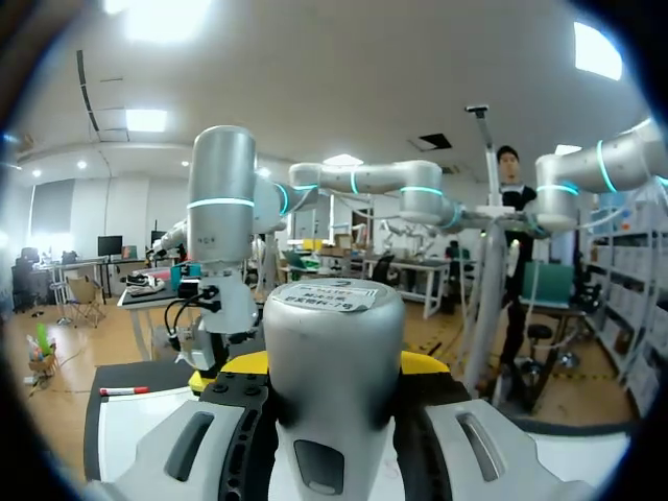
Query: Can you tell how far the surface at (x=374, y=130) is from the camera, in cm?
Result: approximately 275.6 centimetres
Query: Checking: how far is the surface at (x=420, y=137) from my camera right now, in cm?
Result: approximately 276.3 centimetres
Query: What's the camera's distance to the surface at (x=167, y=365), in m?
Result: approximately 0.385 metres
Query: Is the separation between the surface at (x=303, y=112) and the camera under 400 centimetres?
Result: yes
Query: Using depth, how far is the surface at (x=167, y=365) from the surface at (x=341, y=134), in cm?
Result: approximately 336.5 centimetres
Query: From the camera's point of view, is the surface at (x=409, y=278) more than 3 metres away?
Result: yes
